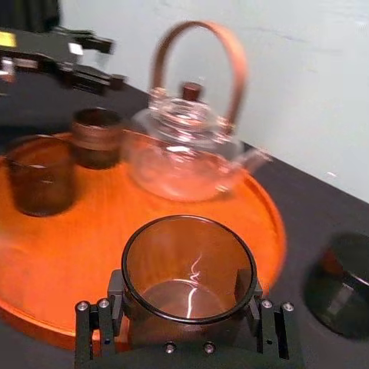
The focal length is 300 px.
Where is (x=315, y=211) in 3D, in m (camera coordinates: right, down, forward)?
(0.170, 0.035, 0.399)

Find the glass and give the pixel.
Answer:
(187, 265)

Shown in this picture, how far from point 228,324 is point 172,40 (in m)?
0.306

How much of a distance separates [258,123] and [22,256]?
0.432 meters

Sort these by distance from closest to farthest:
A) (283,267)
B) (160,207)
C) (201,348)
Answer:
(201,348), (283,267), (160,207)

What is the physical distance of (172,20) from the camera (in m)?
0.614

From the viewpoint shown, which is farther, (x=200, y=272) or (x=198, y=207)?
(x=198, y=207)

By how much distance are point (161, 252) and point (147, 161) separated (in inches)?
6.89

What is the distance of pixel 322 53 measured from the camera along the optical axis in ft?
1.448

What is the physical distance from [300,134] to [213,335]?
1.377ft

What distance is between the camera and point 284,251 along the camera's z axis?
32.2 cm

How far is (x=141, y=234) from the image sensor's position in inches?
6.87

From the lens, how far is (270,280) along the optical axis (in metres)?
0.260

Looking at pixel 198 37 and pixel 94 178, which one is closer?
pixel 94 178

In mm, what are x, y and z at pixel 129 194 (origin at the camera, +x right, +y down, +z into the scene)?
(-65, 12, 357)

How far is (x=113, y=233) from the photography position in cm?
29.9

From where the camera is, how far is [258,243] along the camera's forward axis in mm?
320

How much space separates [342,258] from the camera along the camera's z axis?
0.798 ft
